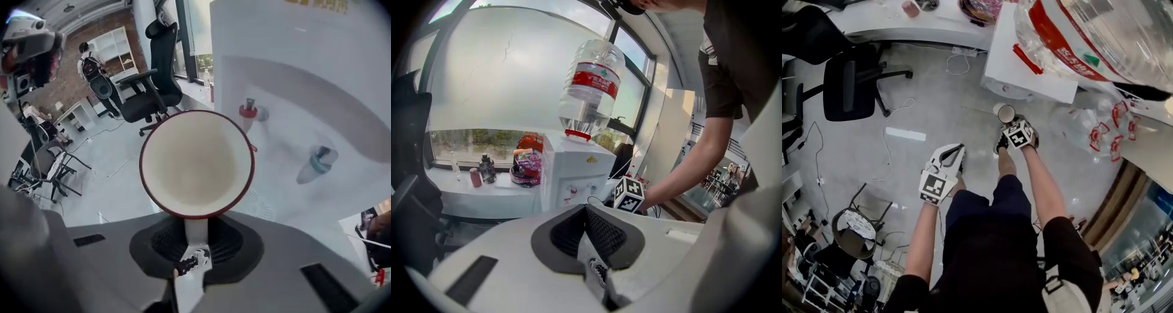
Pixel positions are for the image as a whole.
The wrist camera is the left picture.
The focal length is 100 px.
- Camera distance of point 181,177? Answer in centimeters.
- approx. 9.0 cm
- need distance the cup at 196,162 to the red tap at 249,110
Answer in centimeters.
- approx. 9.7 cm
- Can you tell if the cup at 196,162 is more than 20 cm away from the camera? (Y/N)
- N
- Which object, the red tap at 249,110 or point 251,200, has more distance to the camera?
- point 251,200
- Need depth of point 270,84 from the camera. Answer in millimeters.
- approx. 99 mm
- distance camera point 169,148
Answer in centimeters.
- approx. 9.1 cm
